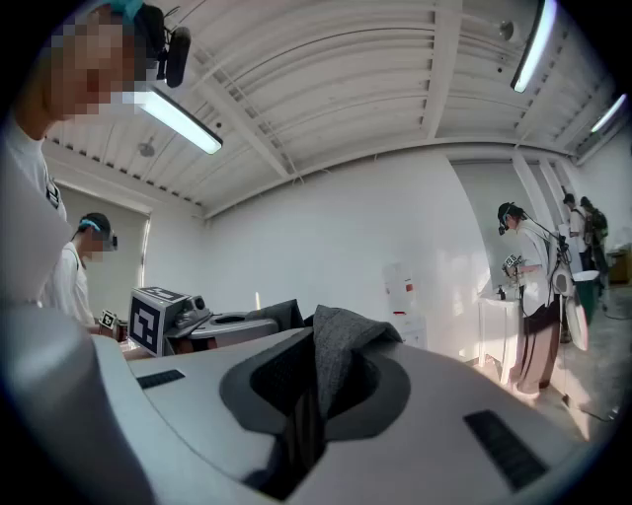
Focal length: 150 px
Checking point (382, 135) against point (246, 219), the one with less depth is point (382, 135).
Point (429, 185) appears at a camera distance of one hundred forty-one centimetres.
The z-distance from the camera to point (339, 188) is one hundred seventy-five centimetres.
